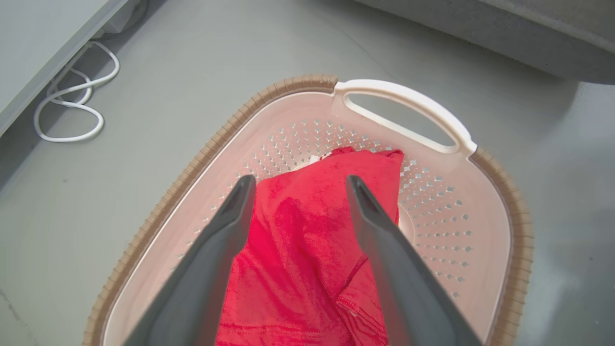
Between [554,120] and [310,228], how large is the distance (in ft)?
1.279

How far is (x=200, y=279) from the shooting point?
6.2cm

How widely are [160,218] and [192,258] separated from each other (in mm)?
136

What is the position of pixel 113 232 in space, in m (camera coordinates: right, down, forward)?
(-0.286, 0.100, 0.335)

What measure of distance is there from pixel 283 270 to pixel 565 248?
349 millimetres

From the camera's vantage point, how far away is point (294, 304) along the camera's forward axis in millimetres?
209

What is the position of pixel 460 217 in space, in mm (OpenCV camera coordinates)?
(131, 45, 198)

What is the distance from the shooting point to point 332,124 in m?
0.235

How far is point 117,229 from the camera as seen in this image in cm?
33.6

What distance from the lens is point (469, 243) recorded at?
0.184m

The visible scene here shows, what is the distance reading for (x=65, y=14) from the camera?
33.7 cm

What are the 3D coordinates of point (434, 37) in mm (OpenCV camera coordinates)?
(213, -215, 386)

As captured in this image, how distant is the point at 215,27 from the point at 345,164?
0.404 metres

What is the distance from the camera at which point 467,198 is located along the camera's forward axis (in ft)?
0.613

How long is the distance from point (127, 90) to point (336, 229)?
450 millimetres

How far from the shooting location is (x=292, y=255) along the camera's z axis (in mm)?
217

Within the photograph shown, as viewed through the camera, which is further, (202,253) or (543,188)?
(543,188)

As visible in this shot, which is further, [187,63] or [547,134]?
[187,63]

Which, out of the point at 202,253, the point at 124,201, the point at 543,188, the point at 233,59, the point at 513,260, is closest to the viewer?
the point at 202,253

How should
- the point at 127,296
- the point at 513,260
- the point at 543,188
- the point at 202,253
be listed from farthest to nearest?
the point at 543,188
the point at 127,296
the point at 513,260
the point at 202,253

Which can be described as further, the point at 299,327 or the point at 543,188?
the point at 543,188

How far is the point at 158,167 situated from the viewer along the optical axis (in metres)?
0.361

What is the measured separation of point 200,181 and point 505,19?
377mm
